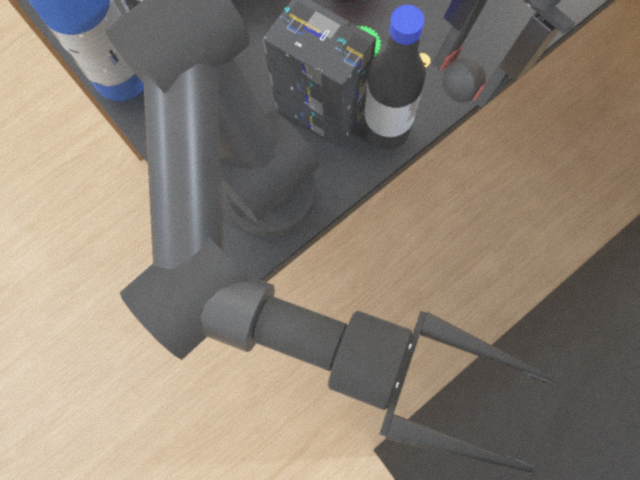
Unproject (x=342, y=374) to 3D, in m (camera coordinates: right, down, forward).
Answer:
(0.018, 0.110, 0.503)

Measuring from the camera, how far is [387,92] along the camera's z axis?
637mm

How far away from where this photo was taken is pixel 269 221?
71.7 centimetres

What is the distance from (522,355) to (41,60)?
1608mm

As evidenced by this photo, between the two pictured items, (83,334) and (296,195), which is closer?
(296,195)

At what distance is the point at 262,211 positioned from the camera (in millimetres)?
645

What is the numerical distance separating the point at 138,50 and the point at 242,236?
11.97 inches

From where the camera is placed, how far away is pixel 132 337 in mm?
1639

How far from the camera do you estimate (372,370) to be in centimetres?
49.9

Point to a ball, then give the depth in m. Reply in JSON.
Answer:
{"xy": [463, 79], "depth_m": 0.586}

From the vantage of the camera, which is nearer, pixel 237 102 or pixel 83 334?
pixel 237 102

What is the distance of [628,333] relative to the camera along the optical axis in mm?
698

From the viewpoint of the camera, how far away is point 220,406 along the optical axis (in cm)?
158.9

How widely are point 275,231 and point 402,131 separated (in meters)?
0.192

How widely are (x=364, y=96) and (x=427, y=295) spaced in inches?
39.29

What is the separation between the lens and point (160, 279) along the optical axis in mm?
523

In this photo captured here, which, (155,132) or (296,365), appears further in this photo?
(296,365)

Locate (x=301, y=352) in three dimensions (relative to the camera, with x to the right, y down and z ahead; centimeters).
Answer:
(-1.6, 9.6, 52.2)
